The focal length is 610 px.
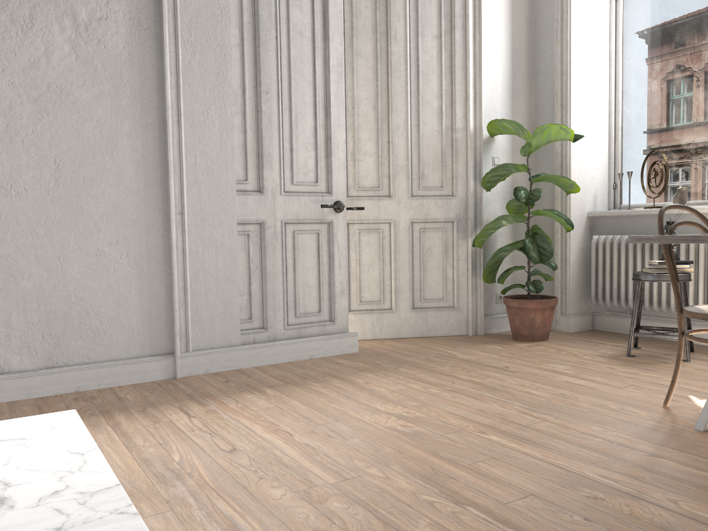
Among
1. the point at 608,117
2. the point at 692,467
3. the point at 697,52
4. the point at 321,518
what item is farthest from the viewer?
the point at 608,117

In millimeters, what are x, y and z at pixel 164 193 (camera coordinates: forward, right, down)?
(3467, -1069, -435)

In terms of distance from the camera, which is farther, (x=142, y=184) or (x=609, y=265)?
(x=609, y=265)

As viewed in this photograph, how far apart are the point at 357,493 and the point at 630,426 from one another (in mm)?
1266

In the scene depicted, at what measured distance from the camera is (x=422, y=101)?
4.60 m

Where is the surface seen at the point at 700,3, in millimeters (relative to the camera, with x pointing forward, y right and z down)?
(4330, 2449, -1886)

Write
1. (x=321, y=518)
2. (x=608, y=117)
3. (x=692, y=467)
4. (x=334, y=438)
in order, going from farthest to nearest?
(x=608, y=117) > (x=334, y=438) > (x=692, y=467) > (x=321, y=518)

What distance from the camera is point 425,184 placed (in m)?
4.65

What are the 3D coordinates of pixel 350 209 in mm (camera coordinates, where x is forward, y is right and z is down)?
(4465, -28, -449)

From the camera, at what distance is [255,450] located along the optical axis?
232 cm

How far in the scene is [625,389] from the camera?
3.08 meters

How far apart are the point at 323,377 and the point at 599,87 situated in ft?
10.7

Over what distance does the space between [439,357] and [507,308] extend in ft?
2.83

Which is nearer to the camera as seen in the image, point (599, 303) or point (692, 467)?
point (692, 467)

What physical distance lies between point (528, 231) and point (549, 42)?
1575 mm

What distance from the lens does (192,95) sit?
353 centimetres

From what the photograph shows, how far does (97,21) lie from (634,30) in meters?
3.89

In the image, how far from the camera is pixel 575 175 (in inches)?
187

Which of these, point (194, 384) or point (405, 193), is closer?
point (194, 384)

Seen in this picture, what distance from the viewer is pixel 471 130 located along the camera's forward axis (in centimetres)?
465

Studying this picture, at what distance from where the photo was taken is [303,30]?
155 inches

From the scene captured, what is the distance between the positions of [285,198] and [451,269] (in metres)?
1.51

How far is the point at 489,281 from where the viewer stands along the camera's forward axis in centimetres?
464
